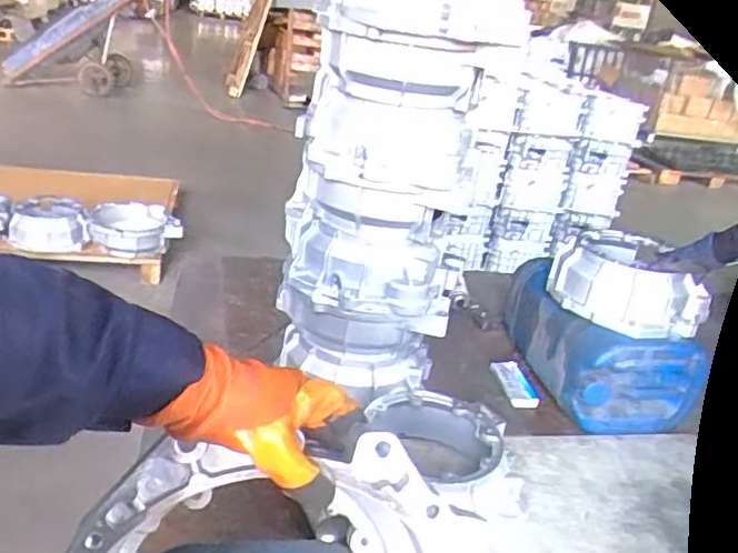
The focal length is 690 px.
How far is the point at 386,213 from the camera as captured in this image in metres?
1.241

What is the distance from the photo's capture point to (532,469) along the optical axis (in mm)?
1282

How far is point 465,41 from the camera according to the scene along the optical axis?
41.41 inches

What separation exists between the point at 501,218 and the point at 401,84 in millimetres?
1604

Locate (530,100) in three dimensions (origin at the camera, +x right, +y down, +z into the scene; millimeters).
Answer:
(551, -600, 2343)

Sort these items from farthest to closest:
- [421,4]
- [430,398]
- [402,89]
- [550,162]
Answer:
[550,162]
[430,398]
[402,89]
[421,4]

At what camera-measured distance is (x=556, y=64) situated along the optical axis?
267.2 cm

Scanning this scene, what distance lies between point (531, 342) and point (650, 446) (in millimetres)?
320

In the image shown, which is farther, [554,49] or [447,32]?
[554,49]

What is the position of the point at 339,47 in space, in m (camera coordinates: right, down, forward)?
(-0.050, -0.393, 1.178)

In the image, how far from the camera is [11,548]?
1482 millimetres

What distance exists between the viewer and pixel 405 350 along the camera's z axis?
139.2 cm

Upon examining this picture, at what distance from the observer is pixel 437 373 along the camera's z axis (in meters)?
1.594

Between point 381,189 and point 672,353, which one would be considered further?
point 672,353

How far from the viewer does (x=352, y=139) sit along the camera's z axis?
47.76 inches

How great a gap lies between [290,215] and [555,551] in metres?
0.995

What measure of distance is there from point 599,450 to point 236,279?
108.5 cm

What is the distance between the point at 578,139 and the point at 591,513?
1.511 metres

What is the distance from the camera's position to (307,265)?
132.3 centimetres

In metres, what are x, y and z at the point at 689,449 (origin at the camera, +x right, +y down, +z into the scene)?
(0.656, 0.354, 1.407)

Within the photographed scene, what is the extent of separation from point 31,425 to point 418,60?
2.879 ft

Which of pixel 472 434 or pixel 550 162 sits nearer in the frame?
pixel 472 434

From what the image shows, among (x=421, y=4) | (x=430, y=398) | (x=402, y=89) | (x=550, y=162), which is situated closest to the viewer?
(x=421, y=4)
